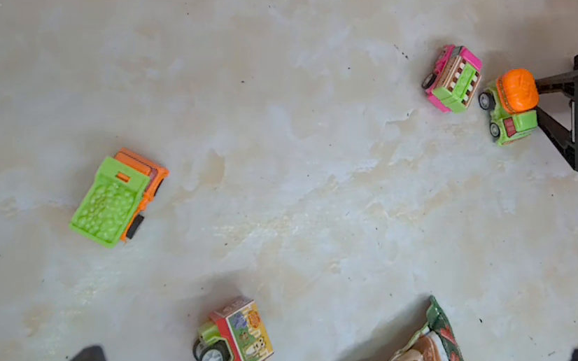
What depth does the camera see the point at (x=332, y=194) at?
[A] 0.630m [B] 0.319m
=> [B] 0.319m
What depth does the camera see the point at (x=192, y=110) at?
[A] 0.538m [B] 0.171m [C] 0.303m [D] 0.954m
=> [C] 0.303m
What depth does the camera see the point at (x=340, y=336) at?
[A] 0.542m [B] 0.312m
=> [B] 0.312m
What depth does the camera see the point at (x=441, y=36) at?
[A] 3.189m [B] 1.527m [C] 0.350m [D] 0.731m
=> [C] 0.350m
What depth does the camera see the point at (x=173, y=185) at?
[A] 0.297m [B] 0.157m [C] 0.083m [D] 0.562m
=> [A] 0.297m
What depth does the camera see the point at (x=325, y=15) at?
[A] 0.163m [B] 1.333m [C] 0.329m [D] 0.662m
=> [C] 0.329m
